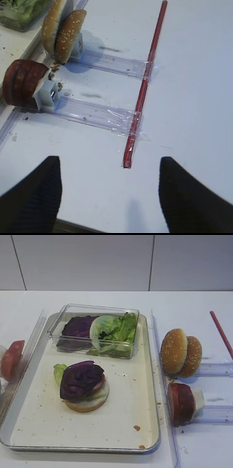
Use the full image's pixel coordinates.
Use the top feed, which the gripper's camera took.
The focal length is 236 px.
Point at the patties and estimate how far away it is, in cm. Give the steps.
Location: (24, 88)
Opposite edges: (11, 105), (32, 60)
Size in pixels = √((32 - 11)² + (105 - 60)²) = 50 px
Actual size ≈ 6.2 cm
Distance = focal length · actual size / size in pixels = 236 · 6.2 / 50 = 29.3 cm
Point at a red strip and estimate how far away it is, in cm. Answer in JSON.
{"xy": [144, 85], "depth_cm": 36.3}
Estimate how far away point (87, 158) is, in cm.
28.2
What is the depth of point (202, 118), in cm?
33.5
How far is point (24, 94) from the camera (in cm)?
28.2
